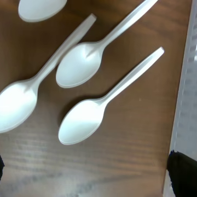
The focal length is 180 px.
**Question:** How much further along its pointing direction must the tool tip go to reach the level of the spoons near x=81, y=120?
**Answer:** 4.0 in.

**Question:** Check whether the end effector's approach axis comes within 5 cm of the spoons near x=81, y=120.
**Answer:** Yes.

